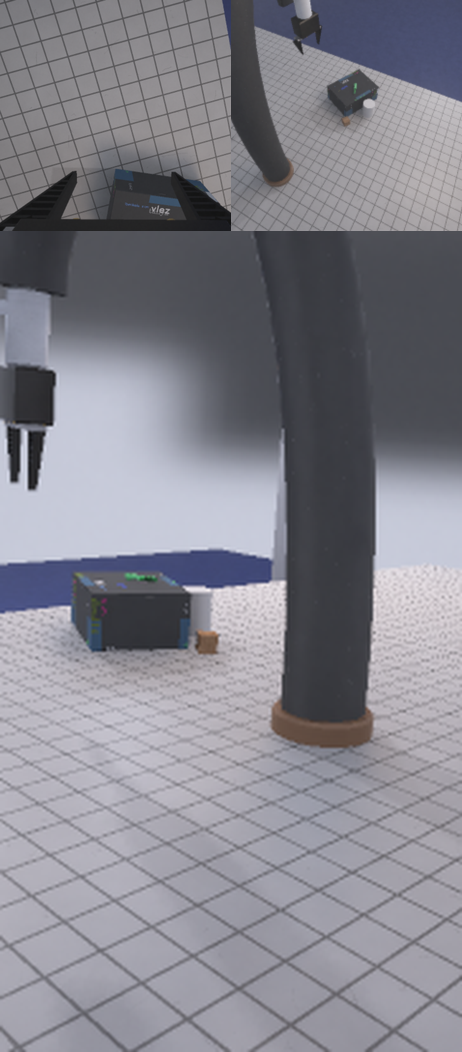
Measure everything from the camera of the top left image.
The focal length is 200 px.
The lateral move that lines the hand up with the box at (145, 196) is 29 mm to the right.
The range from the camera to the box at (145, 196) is 266 mm.
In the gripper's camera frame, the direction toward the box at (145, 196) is down.
